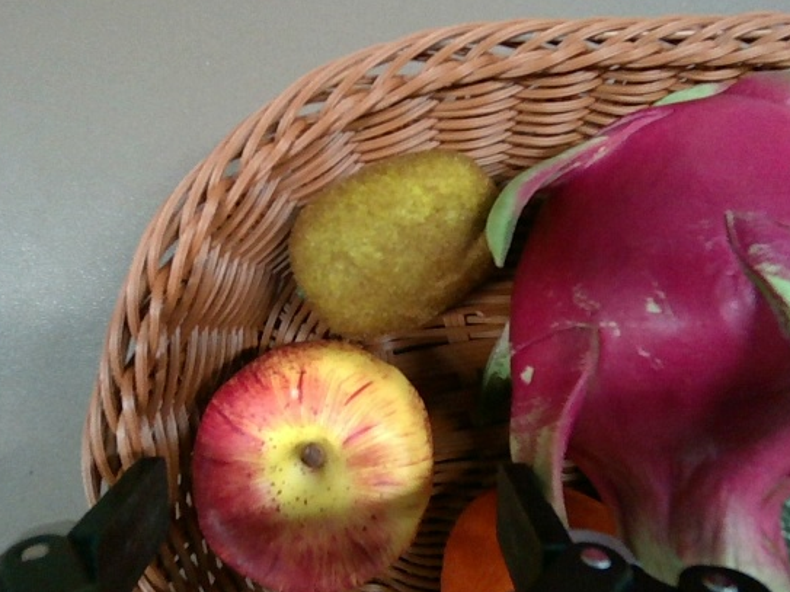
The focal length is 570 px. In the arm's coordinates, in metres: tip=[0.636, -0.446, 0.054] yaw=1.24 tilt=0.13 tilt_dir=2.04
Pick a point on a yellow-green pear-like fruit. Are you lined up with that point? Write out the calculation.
Yellow-green pear-like fruit: at (389, 249)
Where the gripper would land: (334, 494)
Error right in the picture: about 0.017 m
Error up in the picture: about 0.070 m
Picture right, in the arm's axes = (cos(yaw), sin(yaw)) = (cos(1.24), sin(1.24)) = (0.325, 0.946)
Picture up, in the arm's axes = (-sin(yaw), cos(yaw)) = (-0.946, 0.325)
Move = error right * picture right + error up * picture up = 0.017 * (0.325, 0.946) + 0.070 * (-0.946, 0.325) = (-0.061, 0.039) m
Target = tip + move = (0.636, -0.446) + (-0.061, 0.039) = (0.575, -0.407) m
Length of the move = sqrt((-0.061)^2 + 0.039^2) = 0.072 m
Lined up (within 0.02 m)? 0.072 >= 0.02, so no
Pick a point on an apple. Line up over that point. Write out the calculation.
Apple: at (314, 442)
Where the gripper would land: (334, 494)
Error right in the picture: about -0.005 m
Error up in the picture: about 0.018 m
Picture right, in the arm's axes = (cos(yaw), sin(yaw)) = (cos(1.24), sin(1.24)) = (0.325, 0.946)
Picture up, in the arm's axes = (-sin(yaw), cos(yaw)) = (-0.946, 0.325)
Move = error right * picture right + error up * picture up = -0.005 * (0.325, 0.946) + 0.018 * (-0.946, 0.325) = (-0.019, 0.001) m
Target = tip + move = (0.636, -0.446) + (-0.019, 0.001) = (0.617, -0.445) m
Length of the move = sqrt((-0.019)^2 + 0.001^2) = 0.019 m
Lined up before the move (within 0.02 m)? 0.019 < 0.02, so yes
